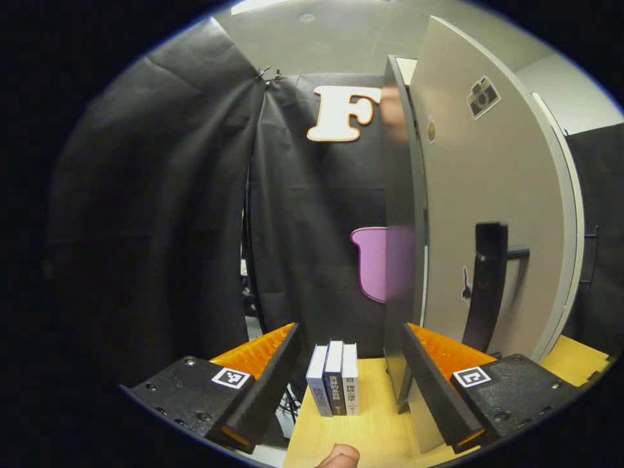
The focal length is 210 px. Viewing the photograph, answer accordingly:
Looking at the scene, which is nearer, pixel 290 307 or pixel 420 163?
pixel 420 163

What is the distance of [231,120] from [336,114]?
0.360 meters

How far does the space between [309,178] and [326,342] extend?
0.677 metres

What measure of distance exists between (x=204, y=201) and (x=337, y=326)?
0.630 meters

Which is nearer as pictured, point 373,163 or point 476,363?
point 476,363

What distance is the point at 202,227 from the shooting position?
487 mm

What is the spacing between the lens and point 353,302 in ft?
2.180

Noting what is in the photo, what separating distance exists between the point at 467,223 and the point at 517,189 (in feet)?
0.308

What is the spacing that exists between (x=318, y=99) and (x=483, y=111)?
69.4 cm

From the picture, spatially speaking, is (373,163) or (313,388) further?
(373,163)

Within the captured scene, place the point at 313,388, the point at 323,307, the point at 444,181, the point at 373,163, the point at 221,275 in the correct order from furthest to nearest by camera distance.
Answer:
the point at 323,307, the point at 373,163, the point at 221,275, the point at 313,388, the point at 444,181

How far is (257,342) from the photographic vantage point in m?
0.113

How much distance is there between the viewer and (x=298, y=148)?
2.174 ft

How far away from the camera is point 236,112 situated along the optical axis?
0.531 metres

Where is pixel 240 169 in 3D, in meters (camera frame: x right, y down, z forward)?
(-0.230, -0.224, 0.592)

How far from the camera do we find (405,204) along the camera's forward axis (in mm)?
354

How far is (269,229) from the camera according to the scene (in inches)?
25.81

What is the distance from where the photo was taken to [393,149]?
1.369 ft

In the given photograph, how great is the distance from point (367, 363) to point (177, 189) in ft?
3.093

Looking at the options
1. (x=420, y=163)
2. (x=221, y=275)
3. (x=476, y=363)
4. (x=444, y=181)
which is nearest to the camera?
(x=476, y=363)

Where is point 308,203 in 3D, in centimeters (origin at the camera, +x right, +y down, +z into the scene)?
(-1.3, -11.3, 66.8)

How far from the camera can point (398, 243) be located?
1.395 ft

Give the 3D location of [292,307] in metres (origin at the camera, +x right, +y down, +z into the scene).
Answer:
(-0.073, 0.282, 0.672)
